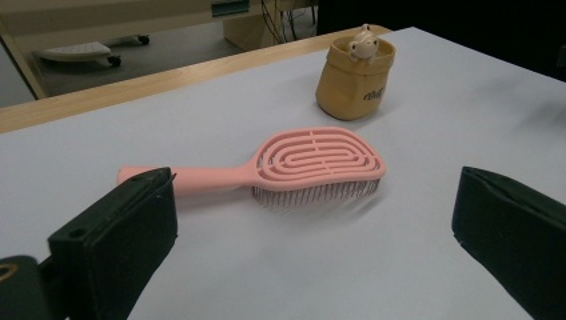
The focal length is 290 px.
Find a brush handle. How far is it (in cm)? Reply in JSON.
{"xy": [195, 180], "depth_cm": 23.0}
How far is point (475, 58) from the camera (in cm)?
53.3
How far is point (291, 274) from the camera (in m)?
0.204
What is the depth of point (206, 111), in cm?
34.6
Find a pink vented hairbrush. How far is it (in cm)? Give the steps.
Position in the image: (315, 163)
Endpoints: (274, 134), (283, 205)
Size in pixels = sqrt((283 - 274)**2 + (205 - 134)**2) = 72 px
Actual size ~ 6.3 cm
Depth = focal length * actual size / size in pixels = 290 * 6.3 / 72 = 25.4 cm
